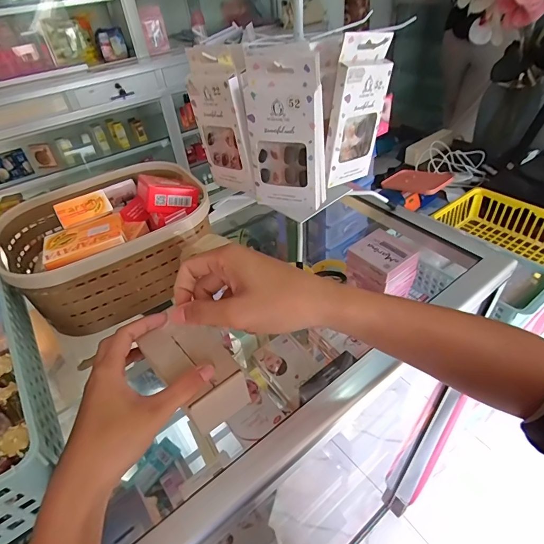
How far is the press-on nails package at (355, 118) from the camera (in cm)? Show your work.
Endpoints: (369, 30), (345, 183)
Physical span ≈ 15.8 cm
Span in the image = √((369 − 345)² + (183 − 30)²) = 155 px
Focal length ≈ 360 px
Depth = focal length × physical span ÷ span in the image = 360 × 15.8 ÷ 155 = 36.7 cm
